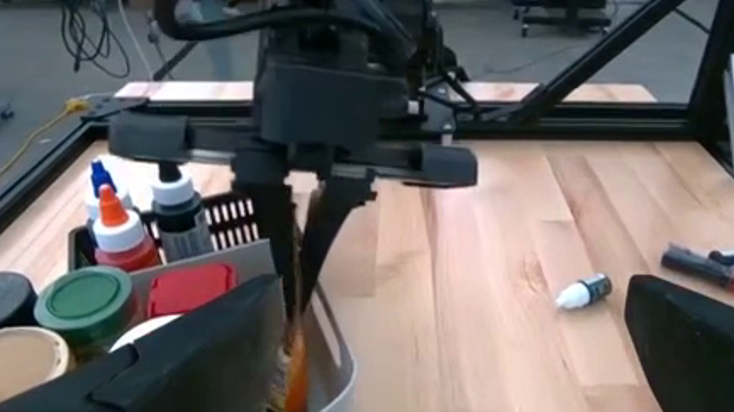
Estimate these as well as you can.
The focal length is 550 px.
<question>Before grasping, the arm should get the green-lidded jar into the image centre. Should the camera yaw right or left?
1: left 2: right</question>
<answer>1</answer>
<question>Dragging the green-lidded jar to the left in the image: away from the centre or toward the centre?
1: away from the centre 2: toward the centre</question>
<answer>1</answer>
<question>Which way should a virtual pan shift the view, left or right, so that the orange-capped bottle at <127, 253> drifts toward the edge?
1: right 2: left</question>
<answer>1</answer>
